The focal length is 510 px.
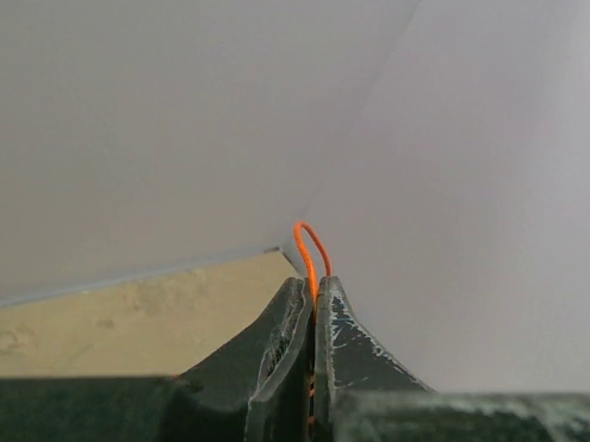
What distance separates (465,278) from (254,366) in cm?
81.5

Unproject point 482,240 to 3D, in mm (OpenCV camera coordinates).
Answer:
(306, 31, 811)

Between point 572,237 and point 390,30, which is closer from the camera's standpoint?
point 572,237

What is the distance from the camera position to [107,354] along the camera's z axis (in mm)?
752

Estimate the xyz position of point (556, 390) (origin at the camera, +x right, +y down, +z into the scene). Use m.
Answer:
(0.396, 0.257, 0.748)

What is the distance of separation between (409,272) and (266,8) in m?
0.511

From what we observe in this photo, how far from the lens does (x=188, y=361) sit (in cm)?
79.7

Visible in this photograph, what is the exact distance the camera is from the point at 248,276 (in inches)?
39.35

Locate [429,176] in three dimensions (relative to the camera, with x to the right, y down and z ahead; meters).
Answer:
(0.235, -0.077, 0.871)

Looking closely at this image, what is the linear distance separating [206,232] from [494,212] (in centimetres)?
49.2

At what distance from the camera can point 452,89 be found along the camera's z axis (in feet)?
2.694

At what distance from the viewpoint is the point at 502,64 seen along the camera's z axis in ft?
2.481

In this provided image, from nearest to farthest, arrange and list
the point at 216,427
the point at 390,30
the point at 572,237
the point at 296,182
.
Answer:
1. the point at 216,427
2. the point at 572,237
3. the point at 390,30
4. the point at 296,182

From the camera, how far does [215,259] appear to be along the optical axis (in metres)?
0.997

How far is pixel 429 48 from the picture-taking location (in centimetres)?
84.3

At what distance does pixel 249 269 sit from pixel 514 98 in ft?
1.880

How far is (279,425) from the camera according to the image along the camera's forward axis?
59mm

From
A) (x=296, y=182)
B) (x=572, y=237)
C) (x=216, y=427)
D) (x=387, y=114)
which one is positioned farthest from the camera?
(x=296, y=182)

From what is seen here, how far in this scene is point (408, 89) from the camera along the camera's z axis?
0.882m

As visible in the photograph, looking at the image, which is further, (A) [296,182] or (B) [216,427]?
(A) [296,182]

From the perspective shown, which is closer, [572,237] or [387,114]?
[572,237]

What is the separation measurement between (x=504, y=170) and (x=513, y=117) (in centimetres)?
8.3

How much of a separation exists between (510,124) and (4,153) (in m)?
0.678
